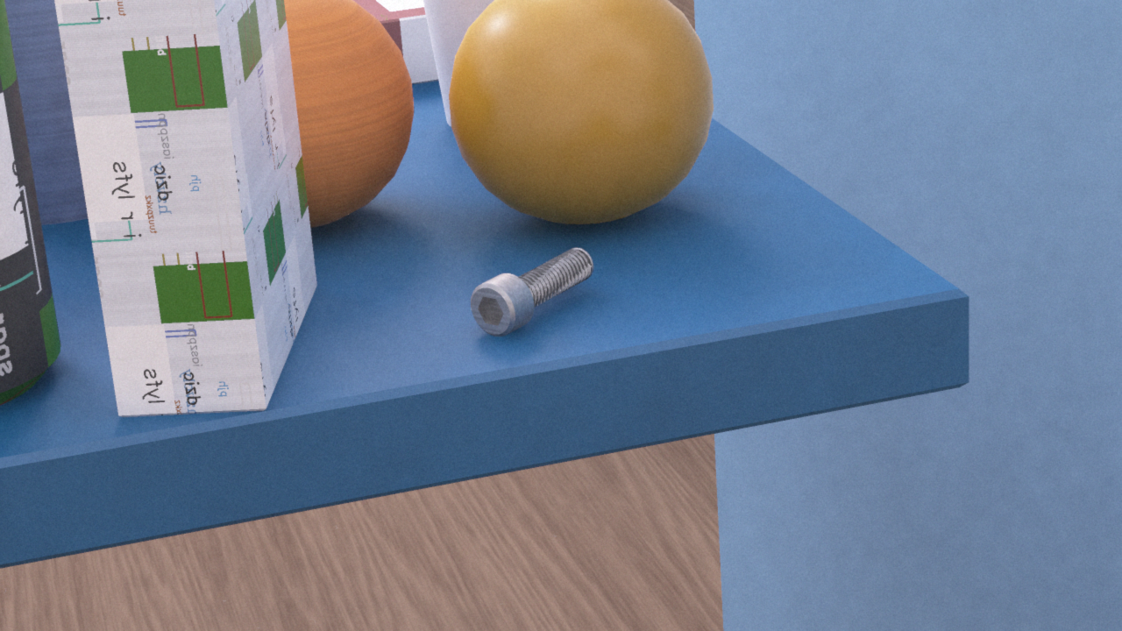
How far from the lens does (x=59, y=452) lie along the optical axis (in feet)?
1.77

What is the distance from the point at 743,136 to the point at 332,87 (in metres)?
0.68

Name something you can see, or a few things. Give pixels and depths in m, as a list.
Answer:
- bolt [527, 292]: 0.589 m

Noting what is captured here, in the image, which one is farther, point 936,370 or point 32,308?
point 936,370

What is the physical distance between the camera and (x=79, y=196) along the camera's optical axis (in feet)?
2.34

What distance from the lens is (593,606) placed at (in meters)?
1.72

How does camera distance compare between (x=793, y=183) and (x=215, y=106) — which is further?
(x=793, y=183)

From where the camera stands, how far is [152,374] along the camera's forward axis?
0.55 metres

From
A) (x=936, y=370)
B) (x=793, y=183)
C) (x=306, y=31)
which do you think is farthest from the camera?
(x=793, y=183)

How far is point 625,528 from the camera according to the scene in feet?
6.05

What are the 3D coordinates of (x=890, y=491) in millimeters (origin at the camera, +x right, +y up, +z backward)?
(178, -95, -1169)

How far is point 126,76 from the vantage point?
52.3cm

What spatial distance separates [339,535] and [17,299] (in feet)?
4.34

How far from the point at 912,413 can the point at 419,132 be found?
0.43m

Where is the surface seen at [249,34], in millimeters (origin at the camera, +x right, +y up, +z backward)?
(-80, 72, -556)

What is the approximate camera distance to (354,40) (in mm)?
660

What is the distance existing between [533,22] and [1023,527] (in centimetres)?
47.8

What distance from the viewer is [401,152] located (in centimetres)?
68.0
